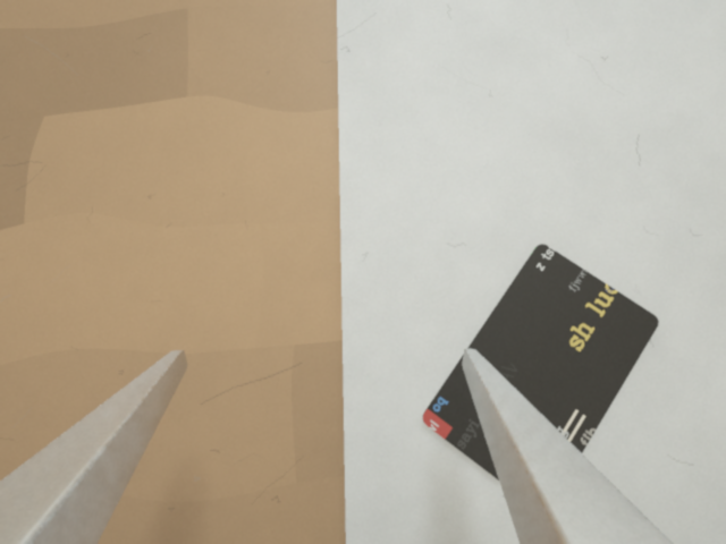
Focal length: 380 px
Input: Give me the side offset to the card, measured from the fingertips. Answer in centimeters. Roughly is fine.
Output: 8 right
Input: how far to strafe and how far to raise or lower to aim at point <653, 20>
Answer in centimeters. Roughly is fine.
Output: 15 right / 10 up
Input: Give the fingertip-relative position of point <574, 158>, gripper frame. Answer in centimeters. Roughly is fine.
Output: 10 right / 5 up / 7 forward
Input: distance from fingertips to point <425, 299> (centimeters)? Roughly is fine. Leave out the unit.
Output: 5
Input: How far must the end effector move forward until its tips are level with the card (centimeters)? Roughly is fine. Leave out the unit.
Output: 2
